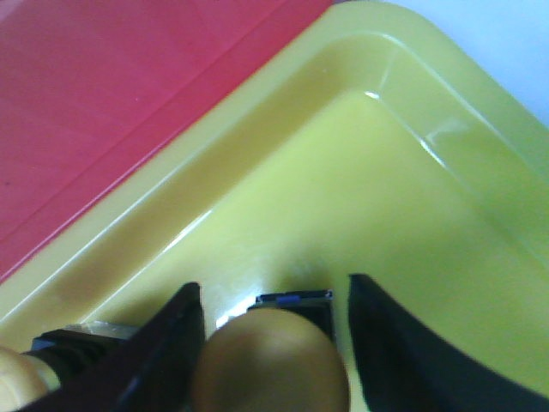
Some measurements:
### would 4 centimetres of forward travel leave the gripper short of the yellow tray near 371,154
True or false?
True.

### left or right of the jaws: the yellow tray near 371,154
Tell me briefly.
Right.

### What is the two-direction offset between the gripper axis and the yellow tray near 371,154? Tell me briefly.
You'd move 3.9 centimetres to the right and 2.4 centimetres up.

